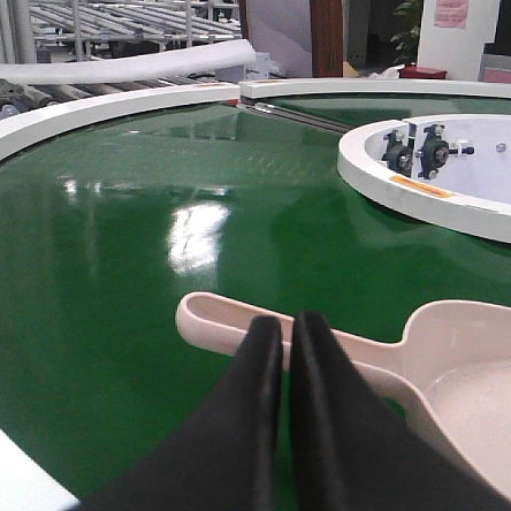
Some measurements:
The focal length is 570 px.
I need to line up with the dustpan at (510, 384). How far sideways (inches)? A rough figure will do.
About 6 in to the right, I think.

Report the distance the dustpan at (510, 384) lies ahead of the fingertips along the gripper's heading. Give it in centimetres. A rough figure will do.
Roughly 21 cm.

